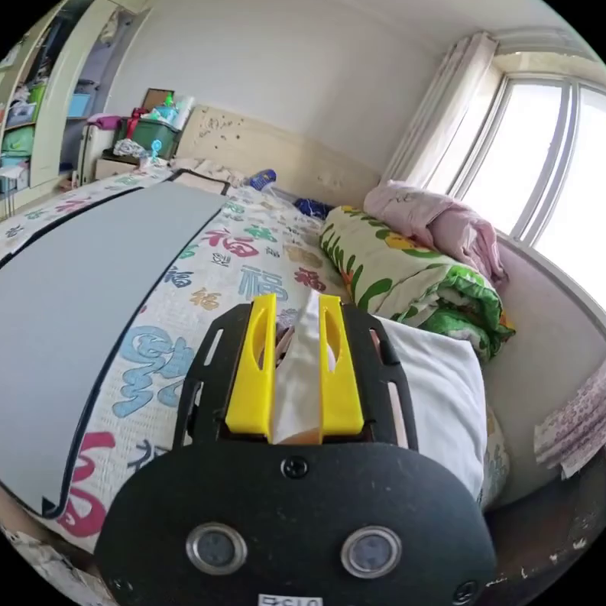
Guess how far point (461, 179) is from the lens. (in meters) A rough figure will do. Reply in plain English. Roughly 1.7m from the viewpoint.
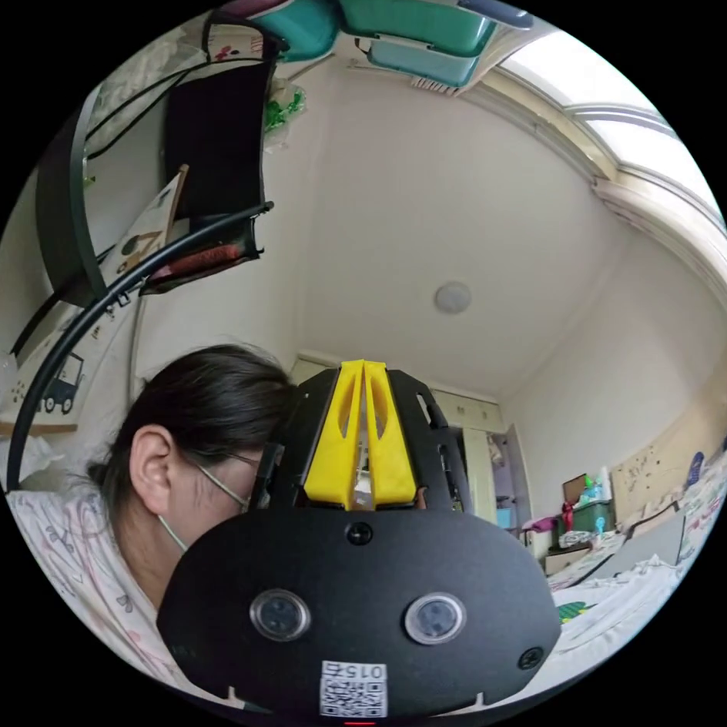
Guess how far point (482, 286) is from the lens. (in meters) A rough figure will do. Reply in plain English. Roughly 2.8m from the viewpoint.
